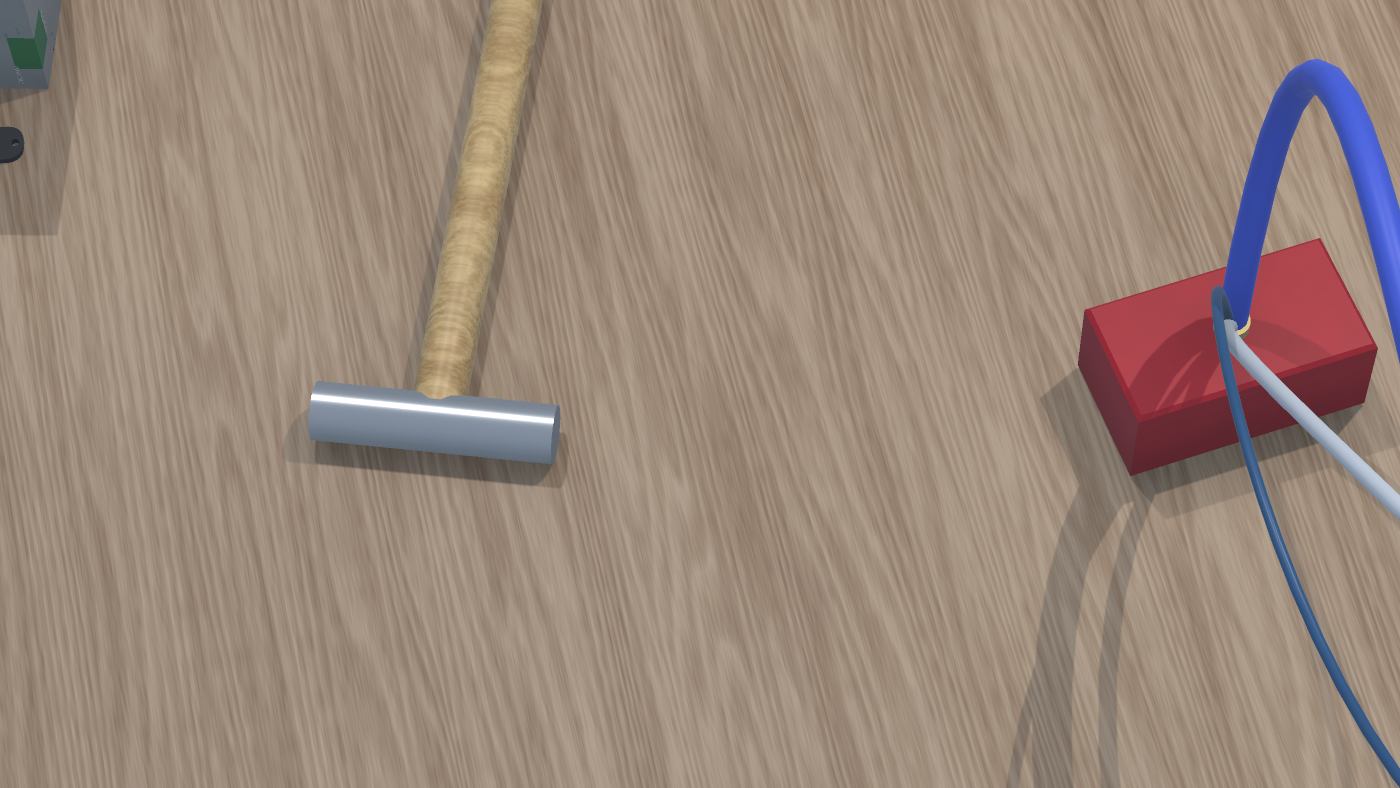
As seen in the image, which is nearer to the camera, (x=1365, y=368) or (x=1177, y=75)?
(x=1365, y=368)

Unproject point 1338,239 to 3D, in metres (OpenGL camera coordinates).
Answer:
(0.297, 0.072, -1.727)

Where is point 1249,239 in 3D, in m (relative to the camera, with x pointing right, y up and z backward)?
(0.237, 0.067, -1.599)

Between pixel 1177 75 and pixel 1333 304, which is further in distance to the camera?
pixel 1177 75

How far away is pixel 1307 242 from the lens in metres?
1.67

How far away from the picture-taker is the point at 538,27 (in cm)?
180.2

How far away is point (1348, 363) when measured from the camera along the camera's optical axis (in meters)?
1.64

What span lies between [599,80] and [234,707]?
0.37 m

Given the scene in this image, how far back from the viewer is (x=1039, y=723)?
159.8cm

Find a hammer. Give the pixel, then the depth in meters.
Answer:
[460,291], 1.692 meters

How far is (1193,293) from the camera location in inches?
65.08

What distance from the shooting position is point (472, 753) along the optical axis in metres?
1.60

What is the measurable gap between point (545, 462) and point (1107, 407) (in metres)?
0.25

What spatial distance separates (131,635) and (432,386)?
0.569 feet

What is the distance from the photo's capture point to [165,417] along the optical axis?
1.69 metres

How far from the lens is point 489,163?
5.675 feet
